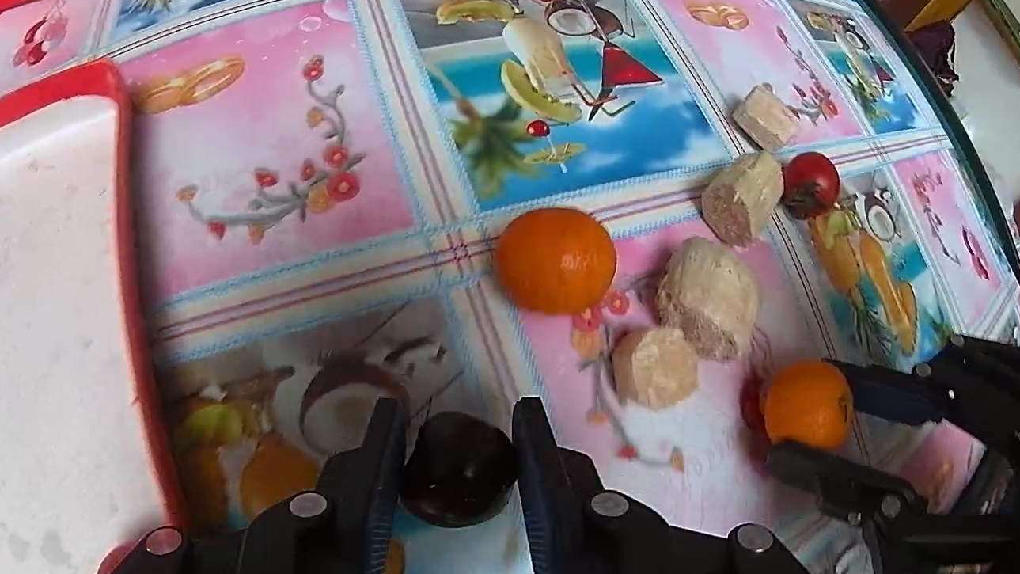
(1) What's the depth to the dark round fruit at pixel <461, 468> (m)? A rough figure will do.
Solution: Close to 0.10 metres.
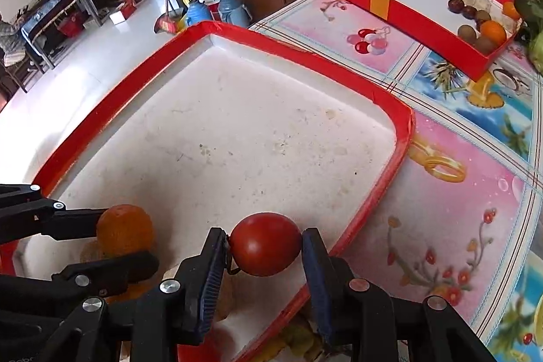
(2) What's the depth to the orange at pixel <123, 229> (m)? A rough figure will do.
Solution: Close to 0.13 metres.
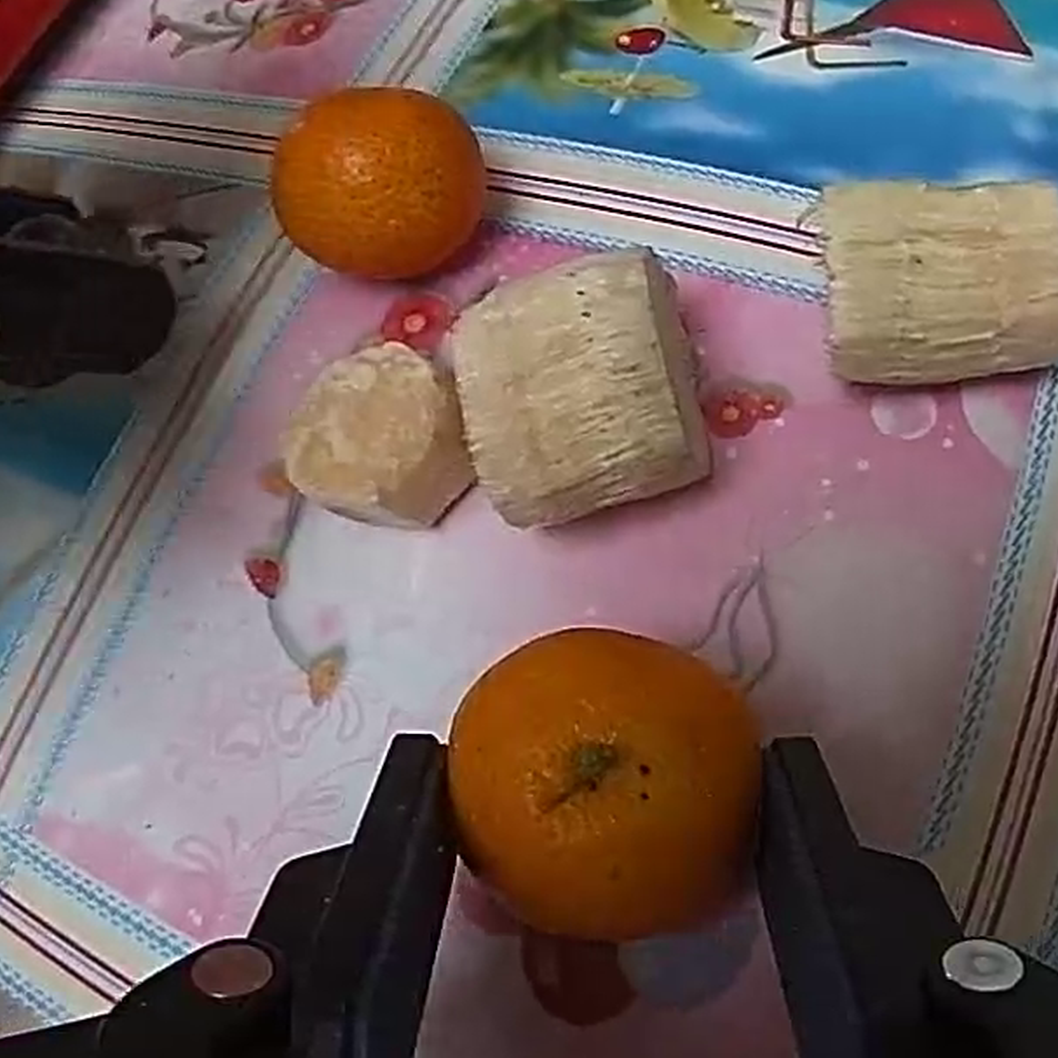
(3) What's the depth to the orange at pixel <602, 757> (m)? A rough figure will do.
Solution: Close to 0.11 metres.
